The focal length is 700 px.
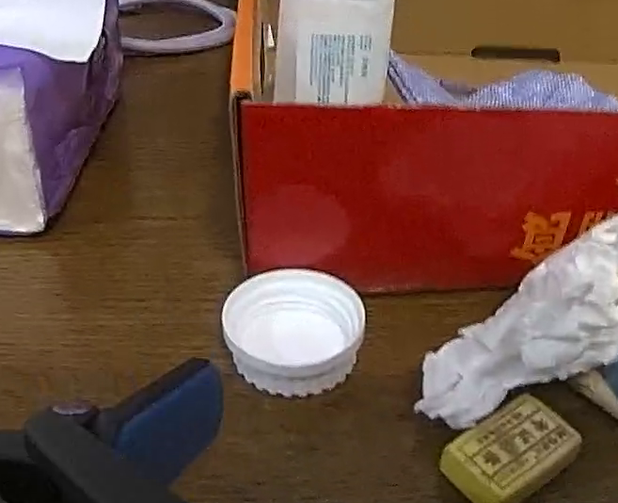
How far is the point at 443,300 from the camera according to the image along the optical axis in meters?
0.228

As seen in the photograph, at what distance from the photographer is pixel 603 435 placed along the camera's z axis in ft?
0.591

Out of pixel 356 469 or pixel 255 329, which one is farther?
pixel 255 329

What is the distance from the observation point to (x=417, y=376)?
202mm

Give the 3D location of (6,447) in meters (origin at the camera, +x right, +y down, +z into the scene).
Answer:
(-0.045, 0.028, 0.093)

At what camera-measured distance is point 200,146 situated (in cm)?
31.3

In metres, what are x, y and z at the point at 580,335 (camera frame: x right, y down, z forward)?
(0.065, 0.021, 0.159)

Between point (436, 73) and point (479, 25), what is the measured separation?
4.8 cm

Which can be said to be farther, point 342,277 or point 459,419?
point 342,277

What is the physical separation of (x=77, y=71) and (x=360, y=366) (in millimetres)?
154

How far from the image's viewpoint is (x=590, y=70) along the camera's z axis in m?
0.403

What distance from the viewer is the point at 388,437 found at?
0.184 metres

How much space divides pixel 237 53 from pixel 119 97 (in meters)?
0.165

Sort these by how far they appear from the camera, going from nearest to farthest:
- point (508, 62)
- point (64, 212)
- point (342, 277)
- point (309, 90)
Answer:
point (342, 277) → point (309, 90) → point (64, 212) → point (508, 62)

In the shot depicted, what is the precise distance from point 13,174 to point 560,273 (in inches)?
7.33

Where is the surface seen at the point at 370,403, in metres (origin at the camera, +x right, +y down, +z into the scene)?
(0.016, 0.043, 0.194)

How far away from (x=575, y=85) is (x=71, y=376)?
0.271 m

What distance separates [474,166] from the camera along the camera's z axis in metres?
0.198

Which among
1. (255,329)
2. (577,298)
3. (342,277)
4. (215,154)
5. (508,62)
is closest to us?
(577,298)

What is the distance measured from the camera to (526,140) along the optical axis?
0.192m

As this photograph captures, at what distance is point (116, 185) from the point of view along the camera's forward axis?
0.286m

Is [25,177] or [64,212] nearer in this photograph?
[25,177]

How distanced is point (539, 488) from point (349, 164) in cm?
10.1
